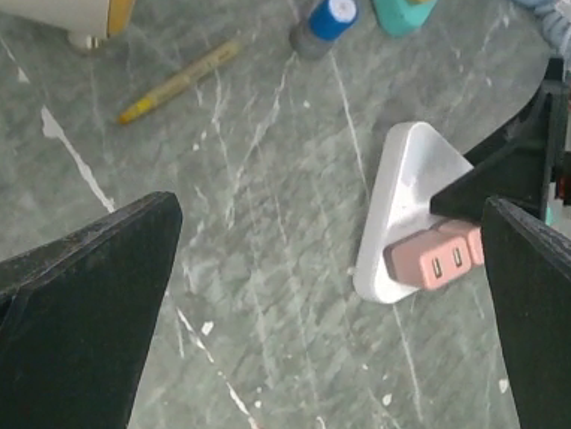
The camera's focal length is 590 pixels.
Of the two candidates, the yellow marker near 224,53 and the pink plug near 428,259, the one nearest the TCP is the pink plug.
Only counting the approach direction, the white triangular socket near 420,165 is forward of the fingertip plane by 18.5 cm.
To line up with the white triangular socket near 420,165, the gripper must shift right.
